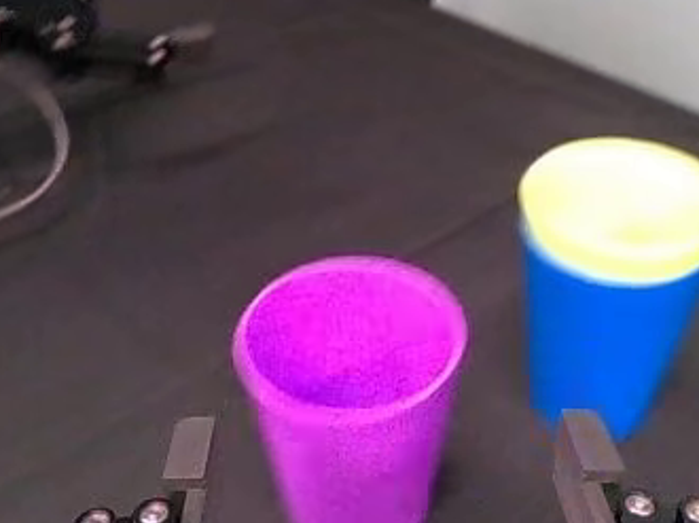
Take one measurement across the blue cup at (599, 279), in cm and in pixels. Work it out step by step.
True span ~ 5.5 cm
Edges: (525, 258), (696, 308)
Span in pixels = sqrt((696 - 525)**2 + (308 - 258)**2) = 178 px
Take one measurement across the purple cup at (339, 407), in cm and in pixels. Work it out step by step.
True span ~ 5.7 cm
Edges: (245, 386), (443, 431)
Span in pixels = sqrt((443 - 245)**2 + (431 - 386)**2) = 203 px
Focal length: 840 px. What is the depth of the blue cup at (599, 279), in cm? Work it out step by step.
Depth = focal length * true span / span in pixels = 840 * 5.5 / 178 = 26.0 cm
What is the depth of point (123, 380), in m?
0.333
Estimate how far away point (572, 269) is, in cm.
25.5
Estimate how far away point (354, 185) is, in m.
0.446
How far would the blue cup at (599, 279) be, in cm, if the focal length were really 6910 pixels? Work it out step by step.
Depth = focal length * true span / span in pixels = 6910 * 5.5 / 178 = 213.5 cm
